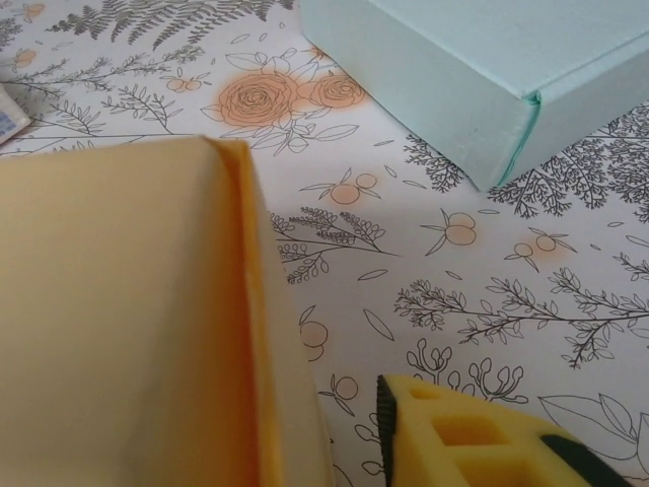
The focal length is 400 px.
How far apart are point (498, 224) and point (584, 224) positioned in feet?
0.104

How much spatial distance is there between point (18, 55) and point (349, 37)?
202 millimetres

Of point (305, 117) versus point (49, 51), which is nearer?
point (305, 117)

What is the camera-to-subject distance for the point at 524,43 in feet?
0.456

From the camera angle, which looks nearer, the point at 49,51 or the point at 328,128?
the point at 328,128

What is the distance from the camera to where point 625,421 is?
11.1 centimetres

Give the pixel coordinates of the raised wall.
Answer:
(122, 304)

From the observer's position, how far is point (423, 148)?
17.3cm

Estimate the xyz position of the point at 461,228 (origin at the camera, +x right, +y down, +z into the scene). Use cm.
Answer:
(5.1, -0.5, 15.0)

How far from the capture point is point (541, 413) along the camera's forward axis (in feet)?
0.372

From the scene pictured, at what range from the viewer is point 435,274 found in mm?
140

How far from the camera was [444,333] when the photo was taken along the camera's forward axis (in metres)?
0.128

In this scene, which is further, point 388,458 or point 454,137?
point 454,137

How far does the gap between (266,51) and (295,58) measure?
0.063 feet

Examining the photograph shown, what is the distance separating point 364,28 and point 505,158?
0.284 ft

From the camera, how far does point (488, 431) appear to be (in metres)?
0.069

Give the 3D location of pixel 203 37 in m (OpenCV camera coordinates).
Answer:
(-0.074, -0.122, 0.233)

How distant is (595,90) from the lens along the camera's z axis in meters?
0.136
